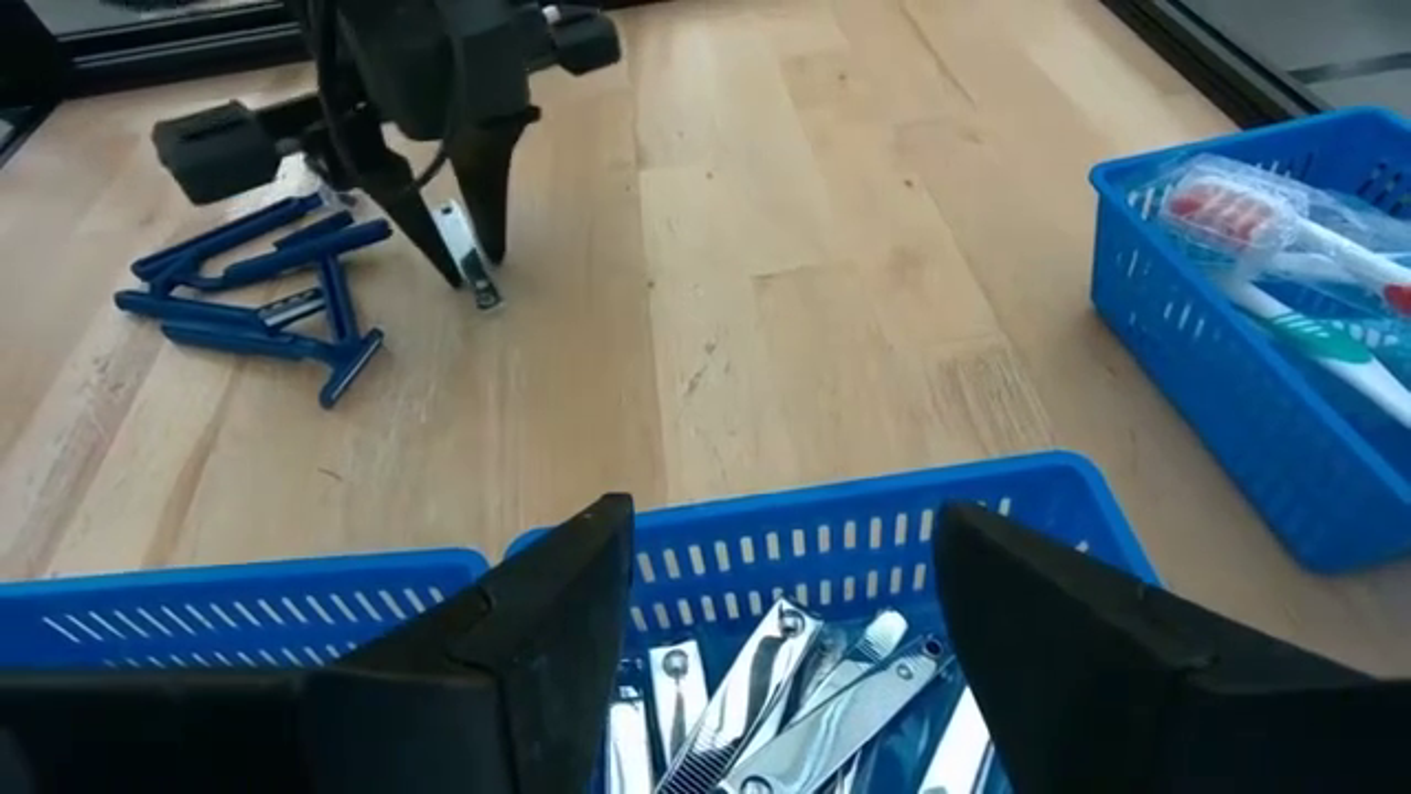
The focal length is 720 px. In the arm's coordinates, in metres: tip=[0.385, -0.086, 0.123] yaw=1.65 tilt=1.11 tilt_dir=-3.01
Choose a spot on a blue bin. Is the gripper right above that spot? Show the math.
Blue bin: pixel (1310, 451)
Going straight down, the gripper lands at: (793, 744)
Error right in the picture: about 0.144 m
Error up in the picture: about 0.061 m
Picture right, in the arm's axes = (cos(yaw), sin(yaw)) = (cos(1.65), sin(1.65)) = (-0.079, 0.997)
Picture up, in the arm's axes = (-sin(yaw), cos(yaw)) = (-0.997, -0.079)
Move = error right * picture right + error up * picture up = 0.144 * (-0.079, 0.997) + 0.061 * (-0.997, -0.079) = (-0.072, 0.139) m
New position = tip + move = (0.385, -0.086) + (-0.072, 0.139) = (0.313, 0.053) m
Distance to move = sqrt((-0.072)^2 + 0.139^2) = 0.157 m
Lined up (within 0.02 m)? 0.157 >= 0.02, so no
